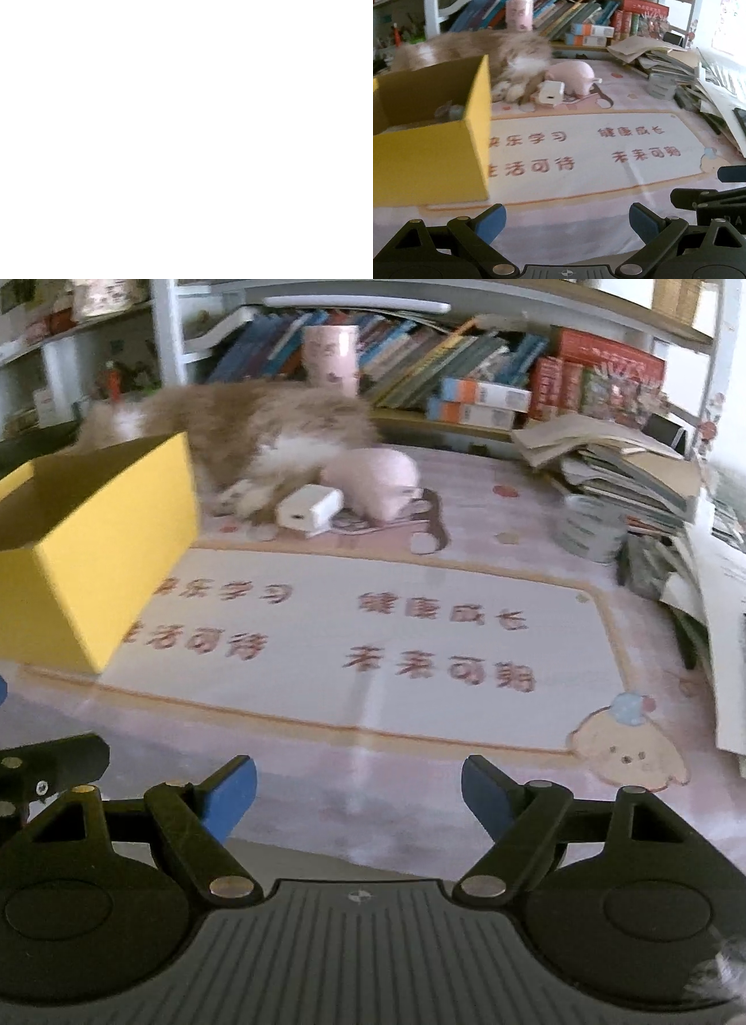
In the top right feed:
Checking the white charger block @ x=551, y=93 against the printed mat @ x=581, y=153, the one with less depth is the printed mat.
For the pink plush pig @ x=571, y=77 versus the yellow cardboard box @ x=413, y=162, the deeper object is the pink plush pig.
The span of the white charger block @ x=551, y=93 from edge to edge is 5 centimetres.
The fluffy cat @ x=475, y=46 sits 45 centimetres from the camera.
